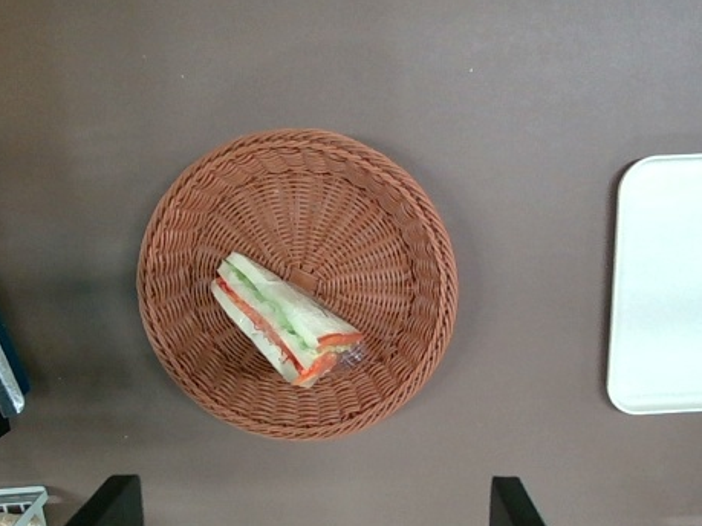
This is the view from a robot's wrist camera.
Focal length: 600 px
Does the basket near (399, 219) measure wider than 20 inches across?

nope

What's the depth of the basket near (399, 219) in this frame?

Roughly 21.7 inches.

